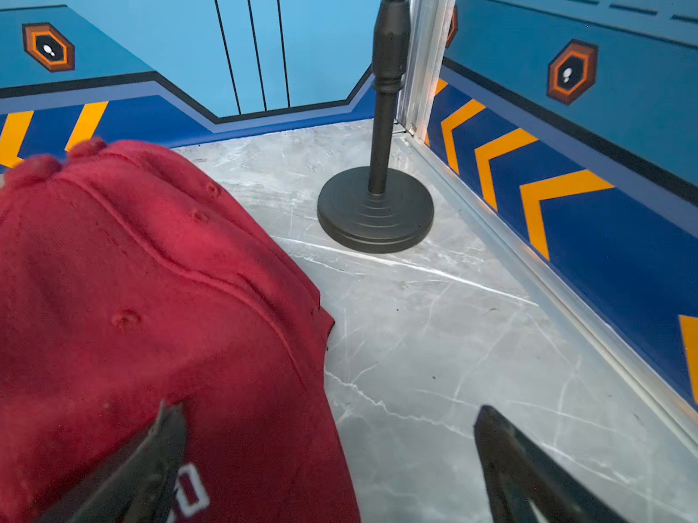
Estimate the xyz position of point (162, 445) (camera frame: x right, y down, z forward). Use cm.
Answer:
(-5.3, 4.9, 8.0)

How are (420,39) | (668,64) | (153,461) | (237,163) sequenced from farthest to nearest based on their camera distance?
(420,39)
(237,163)
(668,64)
(153,461)

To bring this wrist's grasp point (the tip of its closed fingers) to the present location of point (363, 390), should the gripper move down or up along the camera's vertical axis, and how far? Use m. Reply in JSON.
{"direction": "down", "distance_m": 0.027}

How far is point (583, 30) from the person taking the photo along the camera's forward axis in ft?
0.828

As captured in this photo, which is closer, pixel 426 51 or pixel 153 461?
pixel 153 461

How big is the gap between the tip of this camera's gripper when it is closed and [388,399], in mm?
98

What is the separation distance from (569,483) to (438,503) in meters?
0.110

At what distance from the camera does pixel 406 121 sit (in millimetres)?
476

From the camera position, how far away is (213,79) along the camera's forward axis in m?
0.372

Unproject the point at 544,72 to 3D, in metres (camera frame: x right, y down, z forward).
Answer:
(0.184, -0.168, 0.289)

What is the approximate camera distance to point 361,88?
17.70 inches

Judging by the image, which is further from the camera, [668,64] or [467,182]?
[467,182]

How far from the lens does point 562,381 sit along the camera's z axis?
199mm

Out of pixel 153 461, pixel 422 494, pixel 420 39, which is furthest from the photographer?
pixel 420 39

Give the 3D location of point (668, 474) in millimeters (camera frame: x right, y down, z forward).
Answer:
(167, 104, 169)

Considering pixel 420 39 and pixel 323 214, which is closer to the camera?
pixel 323 214

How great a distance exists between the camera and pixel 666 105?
217 millimetres

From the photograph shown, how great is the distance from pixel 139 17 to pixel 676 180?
0.513 metres

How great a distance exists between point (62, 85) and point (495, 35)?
19.73 inches

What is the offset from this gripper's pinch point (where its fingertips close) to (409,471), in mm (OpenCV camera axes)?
(38, 56, 65)

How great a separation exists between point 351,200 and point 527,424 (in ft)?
0.669

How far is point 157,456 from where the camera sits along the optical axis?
78 mm

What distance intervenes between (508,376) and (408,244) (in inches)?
4.64

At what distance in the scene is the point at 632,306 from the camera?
0.265 meters

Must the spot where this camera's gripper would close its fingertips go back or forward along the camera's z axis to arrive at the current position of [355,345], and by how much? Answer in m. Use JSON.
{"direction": "forward", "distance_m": 0.111}

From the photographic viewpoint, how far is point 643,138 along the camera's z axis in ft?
0.764

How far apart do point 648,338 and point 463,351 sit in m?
0.173
